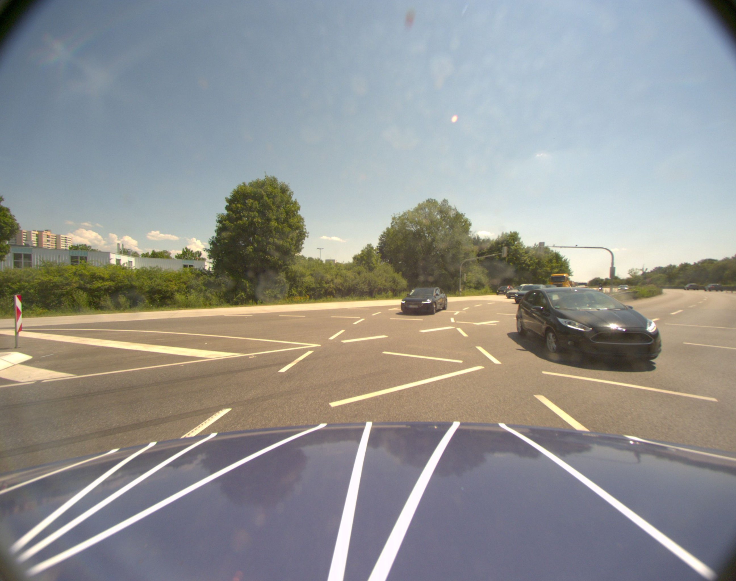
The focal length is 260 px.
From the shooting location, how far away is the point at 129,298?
2057 centimetres

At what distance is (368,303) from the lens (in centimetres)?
2344

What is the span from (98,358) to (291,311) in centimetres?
1118

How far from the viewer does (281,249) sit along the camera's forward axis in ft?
84.1

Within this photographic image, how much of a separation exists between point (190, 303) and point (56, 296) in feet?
28.7

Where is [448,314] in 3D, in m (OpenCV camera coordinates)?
(4.47, 1.20, 14.60)

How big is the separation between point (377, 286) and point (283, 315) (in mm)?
18432

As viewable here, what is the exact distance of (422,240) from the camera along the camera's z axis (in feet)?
139

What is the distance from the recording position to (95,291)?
64.6ft

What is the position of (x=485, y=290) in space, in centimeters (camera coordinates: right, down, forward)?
(2082, -53, 4634)

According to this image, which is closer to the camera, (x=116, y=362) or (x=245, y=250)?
(x=116, y=362)

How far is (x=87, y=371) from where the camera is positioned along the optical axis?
554 cm

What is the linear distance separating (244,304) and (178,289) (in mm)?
5297

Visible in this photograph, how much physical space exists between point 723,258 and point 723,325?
107 metres

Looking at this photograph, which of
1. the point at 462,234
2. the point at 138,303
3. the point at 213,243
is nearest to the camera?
the point at 138,303

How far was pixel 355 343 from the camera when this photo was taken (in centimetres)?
771

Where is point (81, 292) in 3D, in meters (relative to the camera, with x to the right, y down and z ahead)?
(-21.33, -0.03, 19.17)

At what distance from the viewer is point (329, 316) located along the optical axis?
1444cm

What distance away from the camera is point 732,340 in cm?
748

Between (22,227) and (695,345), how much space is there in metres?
38.2

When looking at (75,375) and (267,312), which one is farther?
(267,312)

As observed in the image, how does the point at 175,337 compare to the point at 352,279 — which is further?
the point at 352,279

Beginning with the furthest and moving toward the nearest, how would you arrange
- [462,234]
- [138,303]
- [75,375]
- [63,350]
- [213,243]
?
[462,234] → [213,243] → [138,303] → [63,350] → [75,375]
